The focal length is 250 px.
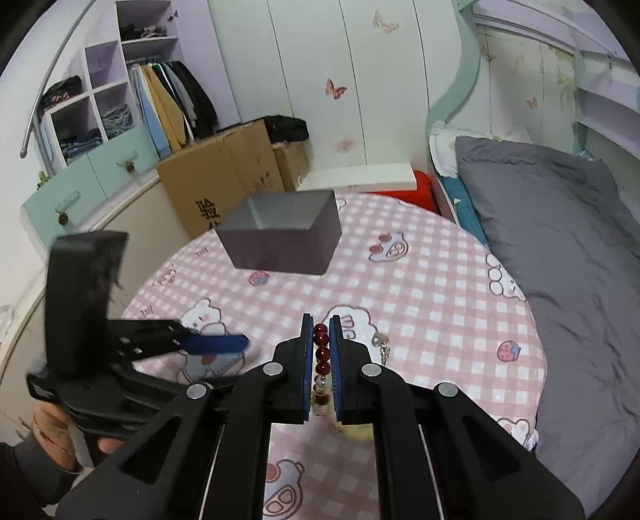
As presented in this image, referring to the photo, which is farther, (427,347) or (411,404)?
(427,347)

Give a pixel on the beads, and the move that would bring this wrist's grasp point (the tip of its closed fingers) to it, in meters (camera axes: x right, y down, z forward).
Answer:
(321,352), offset (0.000, 0.010, -0.011)

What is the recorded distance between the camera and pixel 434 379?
17.1 centimetres

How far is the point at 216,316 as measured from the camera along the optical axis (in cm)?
27.8

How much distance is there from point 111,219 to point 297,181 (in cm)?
97.3

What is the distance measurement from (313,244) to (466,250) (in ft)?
0.640

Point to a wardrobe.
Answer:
(119,100)

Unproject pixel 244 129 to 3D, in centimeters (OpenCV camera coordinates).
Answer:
(-29.7, -52.5, 85.7)

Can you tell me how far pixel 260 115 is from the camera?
1316 mm

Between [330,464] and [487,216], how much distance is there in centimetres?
82.1

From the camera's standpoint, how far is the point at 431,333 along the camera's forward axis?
0.205 metres

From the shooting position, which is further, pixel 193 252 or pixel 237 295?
pixel 193 252

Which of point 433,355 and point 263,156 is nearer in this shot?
point 433,355

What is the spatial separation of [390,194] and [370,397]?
1.194 m

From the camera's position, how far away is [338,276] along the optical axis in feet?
0.953

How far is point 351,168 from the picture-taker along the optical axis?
1418 millimetres

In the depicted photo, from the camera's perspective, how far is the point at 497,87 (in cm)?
84.5

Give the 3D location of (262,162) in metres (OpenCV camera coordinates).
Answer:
(-0.246, -0.428, 0.999)

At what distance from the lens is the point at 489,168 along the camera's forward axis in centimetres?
83.2
